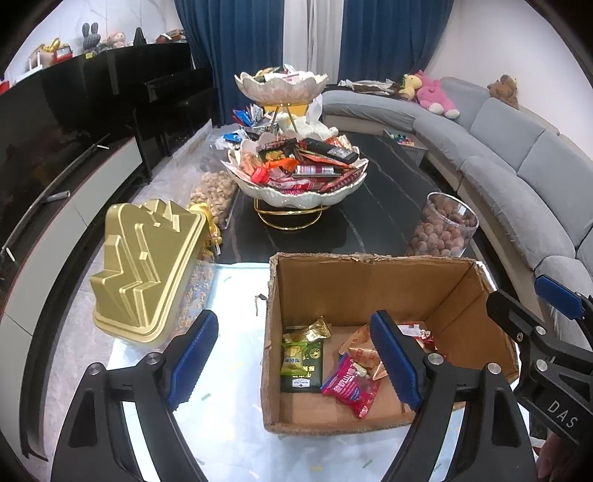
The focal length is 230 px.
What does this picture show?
It shows robotic grippers over a cardboard box of wrapped snacks on a table in a living room.
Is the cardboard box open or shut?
Open at the top
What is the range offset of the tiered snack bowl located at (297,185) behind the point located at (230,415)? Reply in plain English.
The range offset of the tiered snack bowl located at (297,185) beyond the point located at (230,415) is 15.4 cm.
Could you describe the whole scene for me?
Black and blue gripper arms reach over a living-room table where an open cardboard box holds a few wrapped snacks. Behind it are a tiered stand piled with packaged treats, a clear container of round brown items and a gold container. A grey sofa with plush toys runs along the right, and blue curtains hang at the back.
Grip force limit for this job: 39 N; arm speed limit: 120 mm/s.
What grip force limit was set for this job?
39 N
